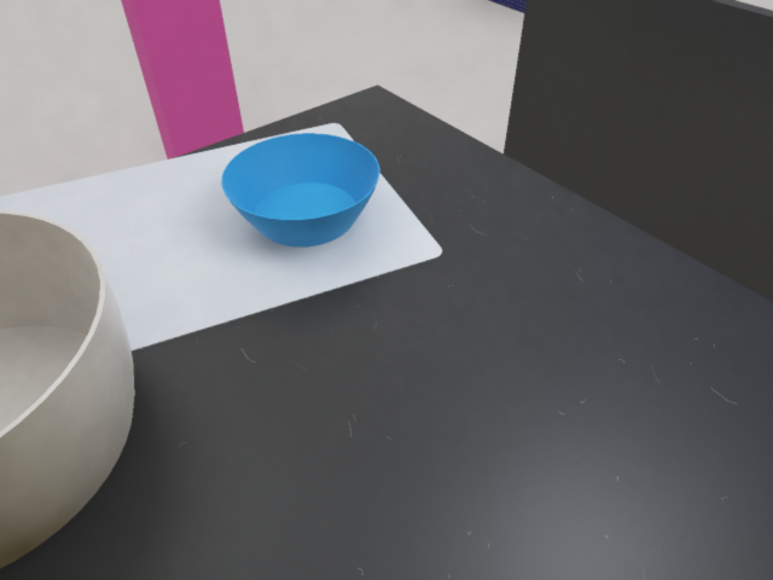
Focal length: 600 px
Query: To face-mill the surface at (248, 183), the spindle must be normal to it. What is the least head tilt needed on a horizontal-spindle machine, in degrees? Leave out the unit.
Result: 27
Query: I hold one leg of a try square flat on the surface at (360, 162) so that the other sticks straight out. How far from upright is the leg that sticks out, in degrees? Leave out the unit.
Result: 66
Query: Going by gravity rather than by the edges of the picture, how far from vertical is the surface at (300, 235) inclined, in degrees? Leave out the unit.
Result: 27
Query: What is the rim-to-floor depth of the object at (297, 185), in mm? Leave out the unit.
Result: 43
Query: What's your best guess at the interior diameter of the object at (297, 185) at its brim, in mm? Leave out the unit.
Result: 137
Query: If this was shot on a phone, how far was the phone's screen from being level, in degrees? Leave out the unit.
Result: 46
